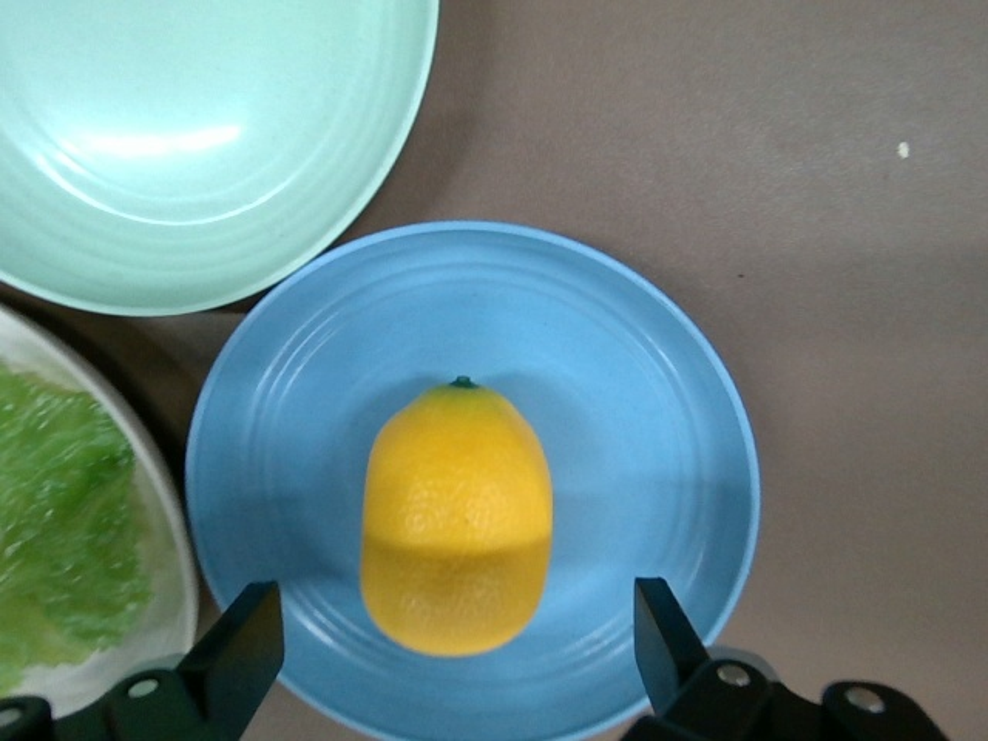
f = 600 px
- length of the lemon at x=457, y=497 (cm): 8.5
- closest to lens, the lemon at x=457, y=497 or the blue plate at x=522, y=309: lemon
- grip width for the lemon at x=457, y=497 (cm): 5.6
